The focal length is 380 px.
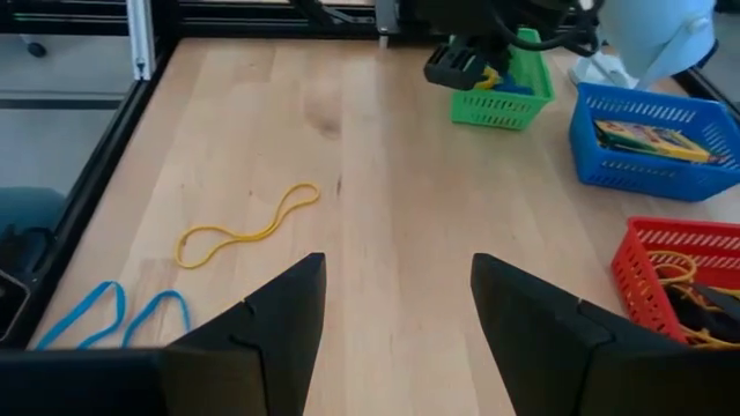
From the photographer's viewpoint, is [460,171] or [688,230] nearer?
[688,230]

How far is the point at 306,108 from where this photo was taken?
1.504 ft

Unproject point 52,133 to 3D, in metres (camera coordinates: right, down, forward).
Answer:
(-1.339, -0.305, 1.580)

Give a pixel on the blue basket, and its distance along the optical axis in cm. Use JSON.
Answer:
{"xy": [648, 143], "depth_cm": 38.1}

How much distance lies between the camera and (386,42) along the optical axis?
1.794 ft

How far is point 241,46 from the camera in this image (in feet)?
1.762

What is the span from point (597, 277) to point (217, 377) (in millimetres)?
367

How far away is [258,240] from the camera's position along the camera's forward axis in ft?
1.120

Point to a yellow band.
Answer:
(250,238)

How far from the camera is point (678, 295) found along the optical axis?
297 mm

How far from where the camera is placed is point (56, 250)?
320mm

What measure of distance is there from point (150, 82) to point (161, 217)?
0.225 m

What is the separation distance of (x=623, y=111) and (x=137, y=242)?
53.0cm

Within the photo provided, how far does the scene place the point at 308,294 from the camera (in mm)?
83

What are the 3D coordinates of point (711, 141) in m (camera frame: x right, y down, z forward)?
(0.369, -0.069, 0.401)

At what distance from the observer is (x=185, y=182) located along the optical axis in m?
0.380

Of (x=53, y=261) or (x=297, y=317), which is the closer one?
(x=297, y=317)

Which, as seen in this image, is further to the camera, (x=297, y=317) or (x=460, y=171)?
(x=460, y=171)

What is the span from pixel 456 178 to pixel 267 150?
0.206 meters
